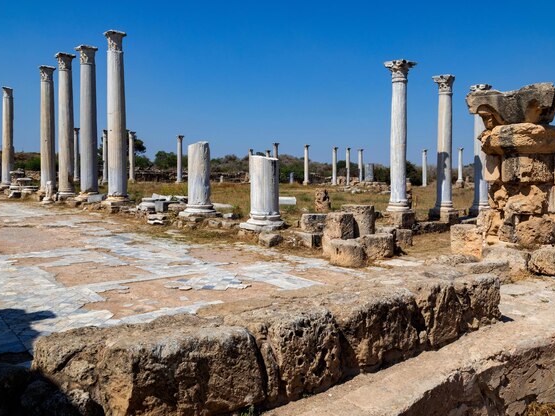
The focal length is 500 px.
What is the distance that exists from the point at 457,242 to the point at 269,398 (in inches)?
317

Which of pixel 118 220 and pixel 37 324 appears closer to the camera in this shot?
pixel 37 324

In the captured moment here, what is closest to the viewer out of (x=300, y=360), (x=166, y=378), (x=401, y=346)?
(x=166, y=378)

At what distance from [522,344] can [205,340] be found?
2.75m

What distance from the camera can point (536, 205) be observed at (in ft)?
27.7

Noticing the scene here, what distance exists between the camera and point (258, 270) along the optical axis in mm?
8910

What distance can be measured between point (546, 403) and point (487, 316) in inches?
33.0

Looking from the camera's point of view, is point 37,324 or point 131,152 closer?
point 37,324

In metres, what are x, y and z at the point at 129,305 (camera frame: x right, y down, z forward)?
(-1.87, 1.23, 6.29)

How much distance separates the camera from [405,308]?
3.90 metres

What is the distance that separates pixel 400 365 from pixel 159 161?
68156 mm

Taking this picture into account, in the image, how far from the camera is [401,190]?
16836mm

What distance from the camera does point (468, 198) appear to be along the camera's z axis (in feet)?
107

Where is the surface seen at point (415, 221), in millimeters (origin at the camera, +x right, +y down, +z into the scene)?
(4771, 468, 17325)

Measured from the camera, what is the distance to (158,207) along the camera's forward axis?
1637 cm

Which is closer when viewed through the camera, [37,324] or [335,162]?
[37,324]

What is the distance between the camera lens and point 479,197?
19227 mm

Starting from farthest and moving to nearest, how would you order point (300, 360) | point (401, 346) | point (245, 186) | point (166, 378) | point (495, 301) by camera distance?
point (245, 186) > point (495, 301) > point (401, 346) > point (300, 360) > point (166, 378)

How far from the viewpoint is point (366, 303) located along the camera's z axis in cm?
369

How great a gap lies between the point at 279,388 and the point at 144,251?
802 centimetres

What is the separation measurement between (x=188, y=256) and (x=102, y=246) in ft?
7.59

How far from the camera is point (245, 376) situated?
9.81 ft

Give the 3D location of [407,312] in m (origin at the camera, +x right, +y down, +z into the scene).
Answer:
(1.02, 0.82, 3.93)
